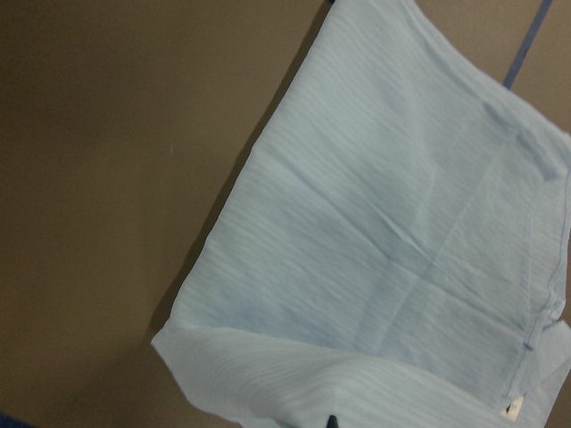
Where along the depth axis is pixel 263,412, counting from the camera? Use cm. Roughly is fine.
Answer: Roughly 16 centimeters from the viewpoint.
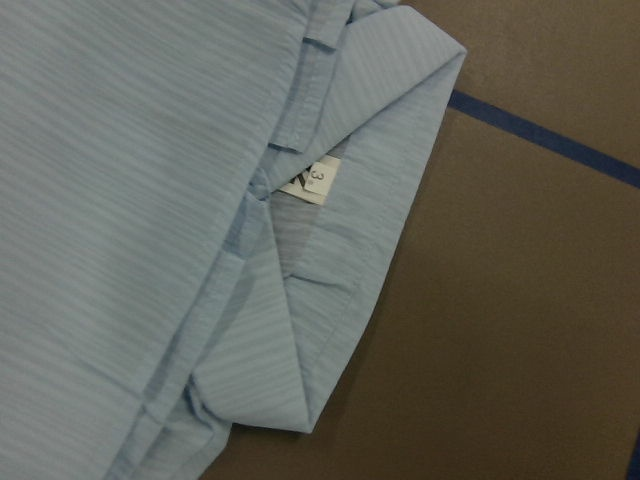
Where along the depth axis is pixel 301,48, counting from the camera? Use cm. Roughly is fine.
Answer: Roughly 23 centimeters from the viewpoint.
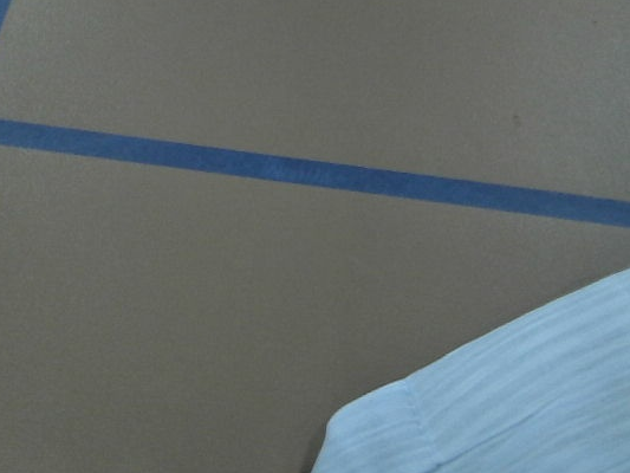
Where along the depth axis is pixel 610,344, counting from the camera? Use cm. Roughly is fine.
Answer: Roughly 18 centimeters from the viewpoint.
